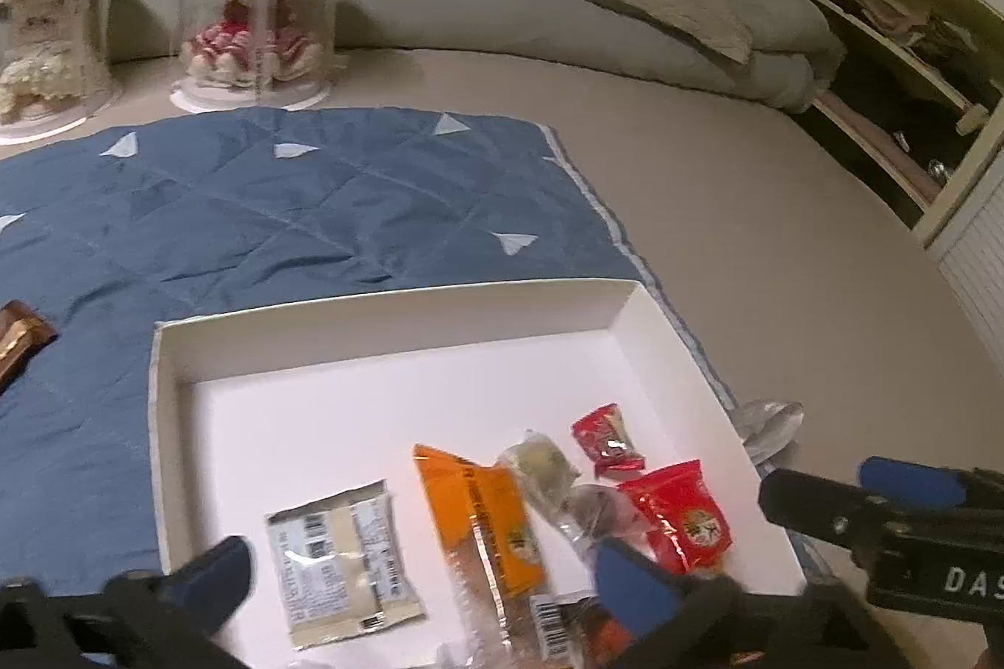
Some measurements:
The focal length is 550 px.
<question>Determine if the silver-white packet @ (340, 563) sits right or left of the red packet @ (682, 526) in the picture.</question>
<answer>left</answer>
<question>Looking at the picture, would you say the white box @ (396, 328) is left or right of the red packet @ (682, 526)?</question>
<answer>left</answer>
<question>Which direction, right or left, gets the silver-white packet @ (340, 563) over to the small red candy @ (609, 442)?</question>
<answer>right</answer>
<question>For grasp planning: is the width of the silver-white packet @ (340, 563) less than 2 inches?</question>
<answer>no</answer>
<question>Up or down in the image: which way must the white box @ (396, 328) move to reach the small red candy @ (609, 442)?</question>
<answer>down</answer>
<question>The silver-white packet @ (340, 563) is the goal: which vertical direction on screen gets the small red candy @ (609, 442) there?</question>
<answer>down</answer>
